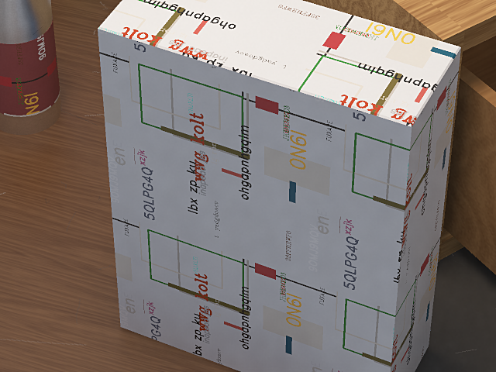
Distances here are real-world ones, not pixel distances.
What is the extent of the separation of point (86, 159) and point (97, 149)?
10 millimetres

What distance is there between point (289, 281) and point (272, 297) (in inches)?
0.72

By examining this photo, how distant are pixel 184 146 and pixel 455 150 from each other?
0.594ft

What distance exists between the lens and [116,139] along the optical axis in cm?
85.8

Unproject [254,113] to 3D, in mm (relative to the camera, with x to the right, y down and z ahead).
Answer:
(3, -33, 802)

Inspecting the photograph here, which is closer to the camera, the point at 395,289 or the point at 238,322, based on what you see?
the point at 395,289

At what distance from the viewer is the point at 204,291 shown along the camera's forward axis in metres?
0.904

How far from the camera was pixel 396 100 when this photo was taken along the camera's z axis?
0.775 metres

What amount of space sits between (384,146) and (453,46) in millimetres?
62

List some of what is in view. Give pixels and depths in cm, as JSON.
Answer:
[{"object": "box", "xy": [276, 181], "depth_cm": 82.5}]

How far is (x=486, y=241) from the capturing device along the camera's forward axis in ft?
3.154

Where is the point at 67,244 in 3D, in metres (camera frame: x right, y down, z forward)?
(-0.104, 0.034, 1.004)

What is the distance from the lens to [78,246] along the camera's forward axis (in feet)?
3.291

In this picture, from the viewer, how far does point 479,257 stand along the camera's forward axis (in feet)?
3.197

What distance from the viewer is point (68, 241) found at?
1.006m

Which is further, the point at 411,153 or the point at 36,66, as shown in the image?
the point at 36,66

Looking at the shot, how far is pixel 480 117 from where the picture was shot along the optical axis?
915 mm

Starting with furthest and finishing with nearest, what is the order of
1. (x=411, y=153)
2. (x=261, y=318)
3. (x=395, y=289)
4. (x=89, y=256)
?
(x=89, y=256) > (x=261, y=318) > (x=395, y=289) > (x=411, y=153)
